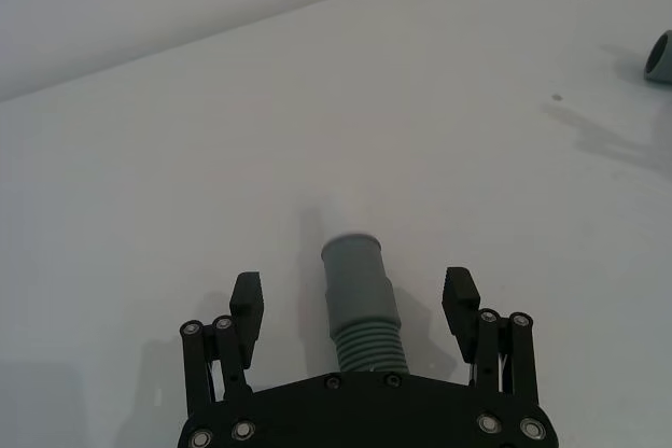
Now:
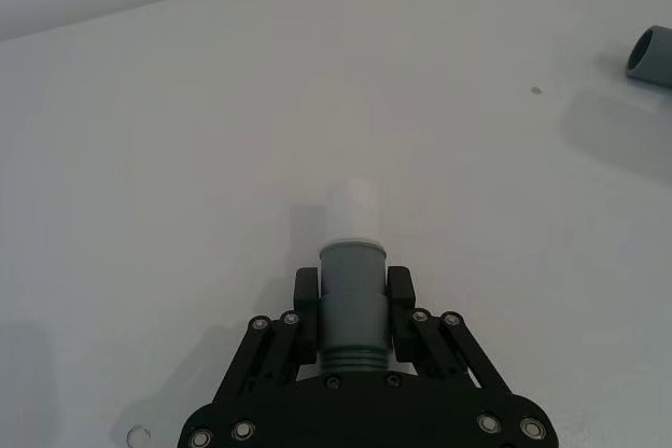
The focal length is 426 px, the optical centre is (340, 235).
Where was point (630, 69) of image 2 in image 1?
[648, 72]
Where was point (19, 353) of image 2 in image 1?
[93, 349]
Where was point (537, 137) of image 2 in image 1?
[559, 140]
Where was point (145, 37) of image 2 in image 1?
[190, 71]
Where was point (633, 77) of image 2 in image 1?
[652, 79]
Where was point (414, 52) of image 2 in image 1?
[436, 70]
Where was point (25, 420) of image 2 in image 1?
[101, 406]
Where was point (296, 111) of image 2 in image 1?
[329, 128]
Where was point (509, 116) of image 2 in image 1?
[531, 123]
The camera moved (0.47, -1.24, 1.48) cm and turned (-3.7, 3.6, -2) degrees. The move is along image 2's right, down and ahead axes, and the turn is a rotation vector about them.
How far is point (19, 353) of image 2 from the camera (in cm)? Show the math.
Match in image 1: (93, 349)
Lens distortion: small
Without the rotation = (93, 349) rotated by (3.7, -3.6, 2) degrees = (56, 315)
Disparity in y = 315 − 353 = -38 px
Pixels from centre = 315 − 235 = 80 px
Depth = (focal length × move down − pixels from centre × move ahead) / disparity = (426 × (-1.24) − 80 × 1.48) / (-38) = (-528.24 − 118.4) / (-38) = -646.64 / (-38) = 17.0 cm
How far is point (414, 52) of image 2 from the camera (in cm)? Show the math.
Match in image 1: (436, 70)
Lens distortion: small
Without the rotation = (436, 70) rotated by (3.7, -3.6, 2) degrees = (417, 43)
Disparity in y = 43 − 52 = -9 px, too small to triangulate
Depth ≈ 27.8 cm
